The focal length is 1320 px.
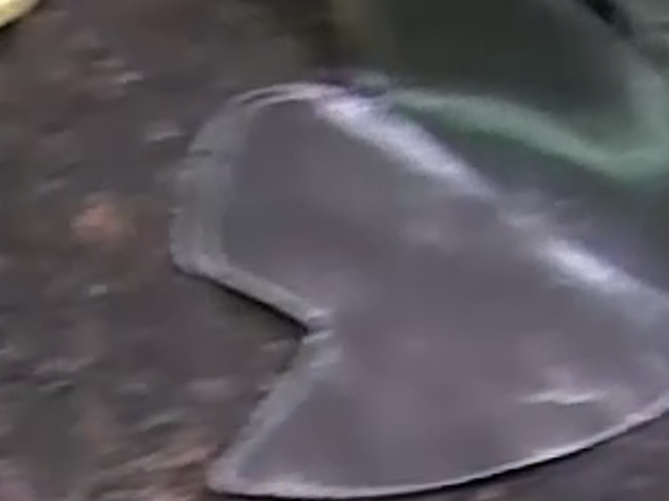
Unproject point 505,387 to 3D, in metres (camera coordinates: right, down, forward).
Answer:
(0.052, 0.042, 0.400)

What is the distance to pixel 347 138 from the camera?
0.436 meters

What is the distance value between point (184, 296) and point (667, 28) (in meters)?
0.177

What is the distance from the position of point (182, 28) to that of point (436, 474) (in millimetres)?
183

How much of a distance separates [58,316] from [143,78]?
0.308 feet

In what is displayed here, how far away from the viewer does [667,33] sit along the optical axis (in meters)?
0.425

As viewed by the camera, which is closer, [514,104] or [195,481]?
[195,481]

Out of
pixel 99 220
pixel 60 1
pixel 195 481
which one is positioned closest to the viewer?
pixel 195 481

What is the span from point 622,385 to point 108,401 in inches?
6.16

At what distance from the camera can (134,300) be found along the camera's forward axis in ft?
1.359

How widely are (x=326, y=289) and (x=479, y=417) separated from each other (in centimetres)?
6.2

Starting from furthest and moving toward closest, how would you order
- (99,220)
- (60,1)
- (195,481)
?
(60,1), (99,220), (195,481)

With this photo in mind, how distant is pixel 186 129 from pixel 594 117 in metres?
0.135

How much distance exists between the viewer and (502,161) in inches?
17.01

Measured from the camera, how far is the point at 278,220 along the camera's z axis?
425 millimetres

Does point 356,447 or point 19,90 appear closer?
point 356,447

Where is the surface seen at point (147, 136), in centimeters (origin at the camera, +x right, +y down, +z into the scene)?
(-6.3, -3.9, 44.5)

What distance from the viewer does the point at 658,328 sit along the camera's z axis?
16.17 inches

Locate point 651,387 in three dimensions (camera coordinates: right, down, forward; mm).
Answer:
(96, 42, 402)

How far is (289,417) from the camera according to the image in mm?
395

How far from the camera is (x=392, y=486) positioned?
0.387 metres

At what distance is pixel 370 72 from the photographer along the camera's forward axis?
44.6 cm

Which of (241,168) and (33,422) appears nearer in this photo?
(33,422)
